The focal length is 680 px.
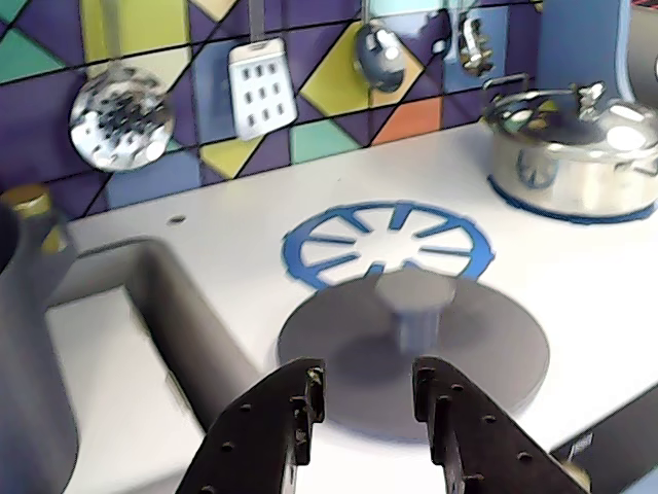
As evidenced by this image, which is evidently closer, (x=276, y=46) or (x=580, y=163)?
(x=580, y=163)

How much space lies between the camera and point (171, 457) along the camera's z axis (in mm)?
201

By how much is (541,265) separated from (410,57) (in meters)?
0.181

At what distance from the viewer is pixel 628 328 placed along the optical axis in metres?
0.249

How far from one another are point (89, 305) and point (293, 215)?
0.364ft

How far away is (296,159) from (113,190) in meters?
0.110

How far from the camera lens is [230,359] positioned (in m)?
0.243

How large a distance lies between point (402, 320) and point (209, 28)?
0.214 metres

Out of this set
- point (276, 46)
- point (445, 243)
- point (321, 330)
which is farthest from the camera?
point (276, 46)

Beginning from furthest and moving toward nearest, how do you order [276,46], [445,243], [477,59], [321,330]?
[477,59]
[276,46]
[445,243]
[321,330]

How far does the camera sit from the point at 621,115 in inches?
13.38

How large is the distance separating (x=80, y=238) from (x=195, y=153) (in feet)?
0.267

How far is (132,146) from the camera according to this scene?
1.105 feet

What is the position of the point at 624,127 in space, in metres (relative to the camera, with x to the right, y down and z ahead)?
(0.136, -0.058, 0.330)

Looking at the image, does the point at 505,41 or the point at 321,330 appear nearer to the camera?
the point at 321,330

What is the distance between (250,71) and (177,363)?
18.0 cm

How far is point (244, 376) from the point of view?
234 mm

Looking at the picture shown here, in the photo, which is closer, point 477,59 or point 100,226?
point 100,226

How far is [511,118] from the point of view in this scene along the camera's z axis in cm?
35.1

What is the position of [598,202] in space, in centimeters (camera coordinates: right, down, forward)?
(11.9, -2.0, 32.1)

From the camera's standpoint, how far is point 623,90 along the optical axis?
1.276 ft

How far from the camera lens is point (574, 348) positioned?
240 mm

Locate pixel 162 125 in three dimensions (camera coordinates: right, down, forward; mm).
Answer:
(-97, -60, 341)
